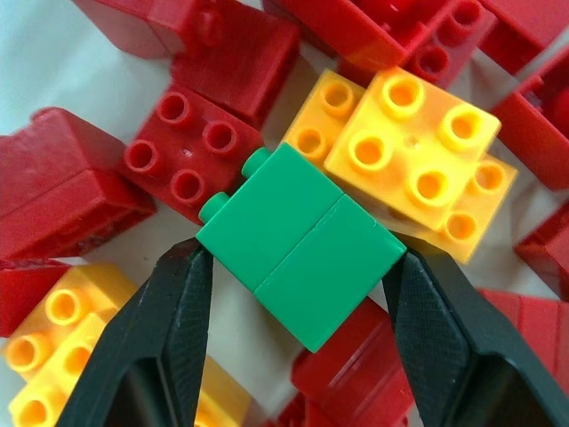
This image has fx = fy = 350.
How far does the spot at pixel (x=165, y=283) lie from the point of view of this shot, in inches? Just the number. 3.1
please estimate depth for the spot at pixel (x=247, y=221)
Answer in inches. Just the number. 3.4
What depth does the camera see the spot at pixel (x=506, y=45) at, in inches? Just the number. 3.9
